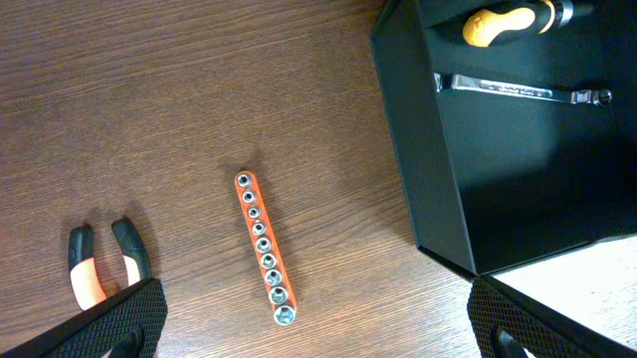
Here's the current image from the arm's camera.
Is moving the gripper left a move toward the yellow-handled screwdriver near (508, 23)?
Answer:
no
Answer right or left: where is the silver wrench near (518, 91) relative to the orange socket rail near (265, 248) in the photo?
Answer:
right
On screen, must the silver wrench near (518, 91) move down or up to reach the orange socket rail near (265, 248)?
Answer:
down
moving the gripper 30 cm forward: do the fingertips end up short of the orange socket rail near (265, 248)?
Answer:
no
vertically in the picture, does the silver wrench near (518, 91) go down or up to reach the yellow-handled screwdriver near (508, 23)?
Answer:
up
